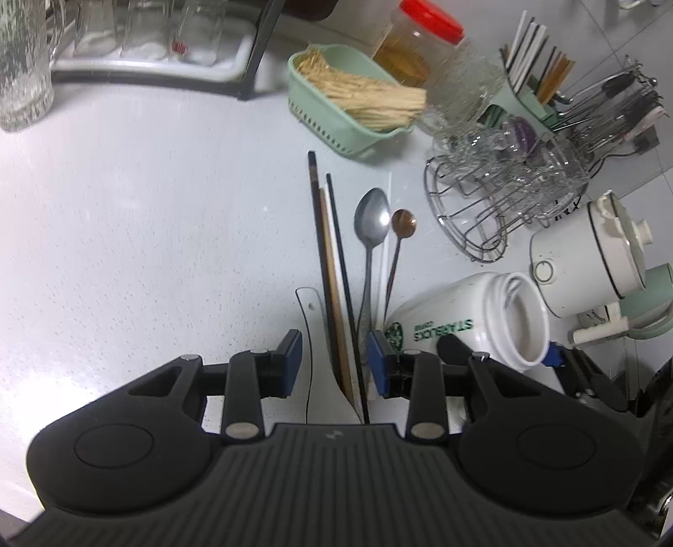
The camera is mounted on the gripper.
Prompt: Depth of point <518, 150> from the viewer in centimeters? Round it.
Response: It's roughly 31 centimetres from the lens.

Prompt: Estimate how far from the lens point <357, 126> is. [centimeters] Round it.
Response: Approximately 27 centimetres.

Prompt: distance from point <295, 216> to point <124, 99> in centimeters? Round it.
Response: Looks like 23 centimetres.

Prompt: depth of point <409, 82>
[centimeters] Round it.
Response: Depth: 35 centimetres.

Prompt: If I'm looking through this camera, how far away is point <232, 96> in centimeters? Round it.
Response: The camera is 30 centimetres from point <232, 96>.

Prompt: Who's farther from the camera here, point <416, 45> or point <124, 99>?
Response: point <416, 45>

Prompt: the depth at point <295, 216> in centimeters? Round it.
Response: The camera is 28 centimetres from point <295, 216>.

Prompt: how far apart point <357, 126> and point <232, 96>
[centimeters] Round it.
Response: Looks like 15 centimetres.

